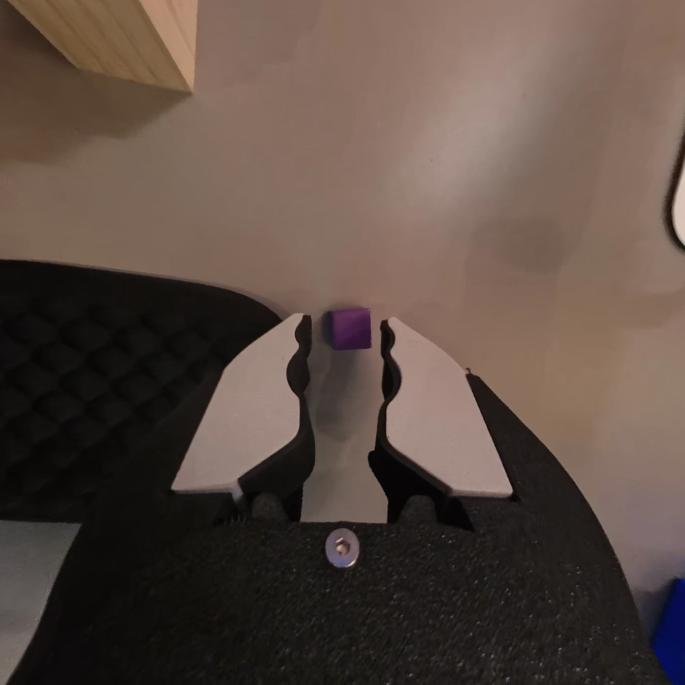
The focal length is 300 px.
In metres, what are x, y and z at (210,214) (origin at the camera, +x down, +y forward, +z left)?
(-0.065, 0.153, 0.067)

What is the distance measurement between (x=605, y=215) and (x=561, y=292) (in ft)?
0.17

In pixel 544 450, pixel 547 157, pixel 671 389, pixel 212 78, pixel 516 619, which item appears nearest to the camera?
pixel 516 619

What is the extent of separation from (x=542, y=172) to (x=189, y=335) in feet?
0.69

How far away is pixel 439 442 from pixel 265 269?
0.13 m

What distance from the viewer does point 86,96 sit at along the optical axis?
140mm

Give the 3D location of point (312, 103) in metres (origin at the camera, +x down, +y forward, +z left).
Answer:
(-0.120, 0.150, 0.015)

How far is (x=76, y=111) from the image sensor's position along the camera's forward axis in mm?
140

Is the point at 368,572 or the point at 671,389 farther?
the point at 671,389

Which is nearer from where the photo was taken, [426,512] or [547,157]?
[426,512]

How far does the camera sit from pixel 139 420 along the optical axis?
0.476 ft

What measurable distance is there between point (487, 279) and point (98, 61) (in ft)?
0.70

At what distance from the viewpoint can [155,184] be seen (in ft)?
0.48

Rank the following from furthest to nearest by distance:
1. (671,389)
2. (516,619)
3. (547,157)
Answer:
(671,389) → (547,157) → (516,619)

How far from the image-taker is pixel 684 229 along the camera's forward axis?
0.18 m

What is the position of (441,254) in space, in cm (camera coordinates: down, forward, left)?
(-5.0, 16.8, -5.7)

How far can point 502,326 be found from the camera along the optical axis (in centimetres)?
17.7

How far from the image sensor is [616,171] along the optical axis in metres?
0.17

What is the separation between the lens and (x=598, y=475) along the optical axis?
0.654ft

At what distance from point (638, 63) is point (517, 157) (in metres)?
0.08

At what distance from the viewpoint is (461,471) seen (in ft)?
0.21

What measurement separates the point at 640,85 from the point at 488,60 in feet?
0.30
